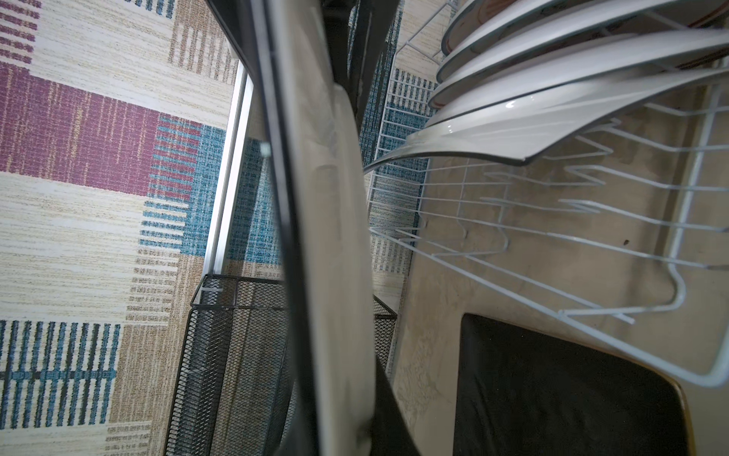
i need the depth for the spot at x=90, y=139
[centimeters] Maybe 39.3 centimeters.
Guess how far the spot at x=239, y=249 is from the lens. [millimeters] I'd say 479 millimeters.
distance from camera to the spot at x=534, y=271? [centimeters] 29.7 centimeters.
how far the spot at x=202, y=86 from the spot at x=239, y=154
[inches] About 5.4 inches, straight-line.
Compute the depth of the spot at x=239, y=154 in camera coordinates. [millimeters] Looks like 422 millimeters.
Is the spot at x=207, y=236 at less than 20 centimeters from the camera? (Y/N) N
